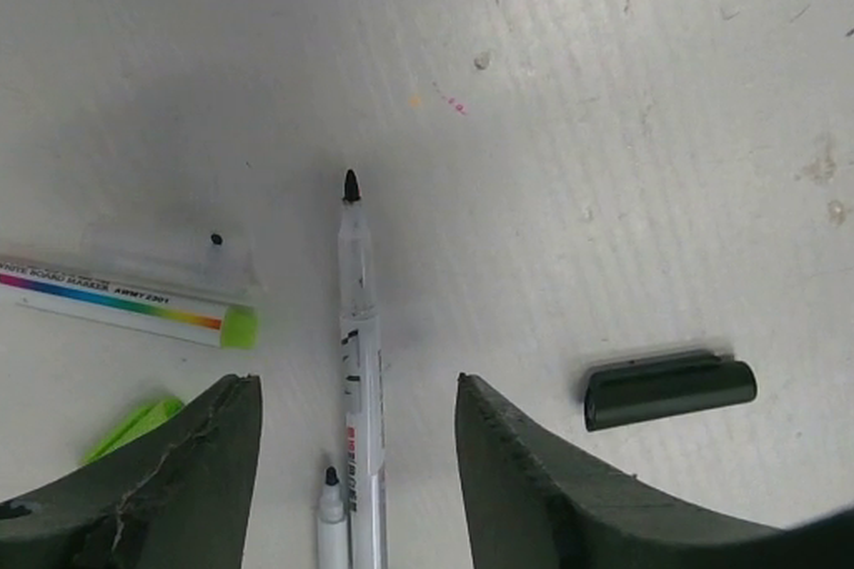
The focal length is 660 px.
the black cap horizontal offset from tool tip: Right: 80 mm.
TCP to the black cap along tool axis: 10 mm.
the green-tipped pen lateral offset relative to the gripper: Left: 75 mm.
TCP approach distance the green-tipped pen: 25 mm.
